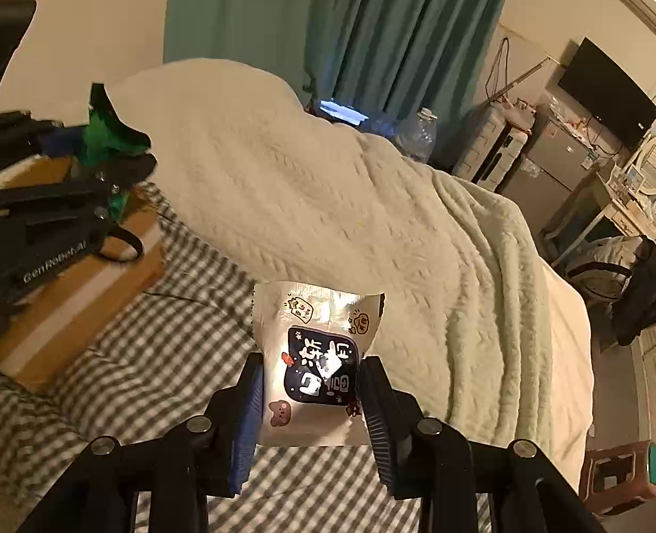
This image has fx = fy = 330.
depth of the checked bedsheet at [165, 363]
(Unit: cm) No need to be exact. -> about 35 cm
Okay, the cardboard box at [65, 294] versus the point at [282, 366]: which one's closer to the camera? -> the point at [282, 366]
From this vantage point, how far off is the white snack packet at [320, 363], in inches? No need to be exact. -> about 4 in
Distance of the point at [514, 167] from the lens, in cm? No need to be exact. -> about 157 cm
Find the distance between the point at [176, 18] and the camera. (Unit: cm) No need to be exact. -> about 68 cm
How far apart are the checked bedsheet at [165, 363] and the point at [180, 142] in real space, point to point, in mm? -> about 421 mm
